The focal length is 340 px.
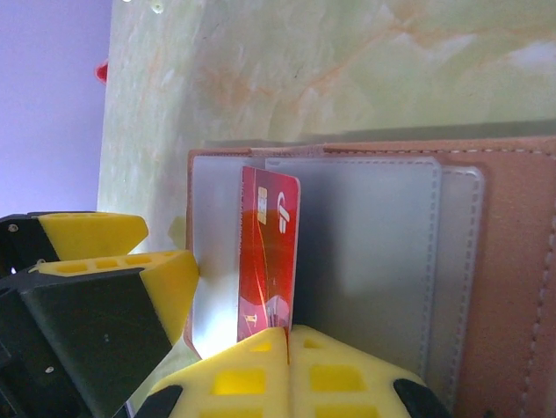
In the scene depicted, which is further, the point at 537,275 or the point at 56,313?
the point at 56,313

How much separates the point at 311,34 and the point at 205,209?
0.285 ft

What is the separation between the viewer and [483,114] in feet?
0.225

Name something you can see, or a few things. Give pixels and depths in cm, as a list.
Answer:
- red chip card (268,253): 10.3 cm
- open reddish-brown card holder (516,289): 6.1 cm

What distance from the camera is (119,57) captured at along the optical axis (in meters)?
0.400

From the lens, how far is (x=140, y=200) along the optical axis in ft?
0.967

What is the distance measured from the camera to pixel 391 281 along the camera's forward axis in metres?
0.080

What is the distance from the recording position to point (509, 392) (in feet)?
0.201

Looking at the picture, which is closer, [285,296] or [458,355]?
[458,355]

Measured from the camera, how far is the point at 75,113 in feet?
1.757

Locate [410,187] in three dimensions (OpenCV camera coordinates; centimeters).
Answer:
(3.0, -0.5, 7.7)

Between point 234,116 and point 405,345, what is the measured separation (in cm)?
11.8

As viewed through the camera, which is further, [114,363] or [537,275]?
[114,363]

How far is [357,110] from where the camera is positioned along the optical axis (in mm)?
96

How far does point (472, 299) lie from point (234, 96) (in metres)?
0.129

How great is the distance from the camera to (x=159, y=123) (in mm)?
257

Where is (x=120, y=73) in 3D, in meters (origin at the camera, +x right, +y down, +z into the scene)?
(-0.180, -0.155, 0.391)

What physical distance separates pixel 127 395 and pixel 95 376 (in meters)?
0.016
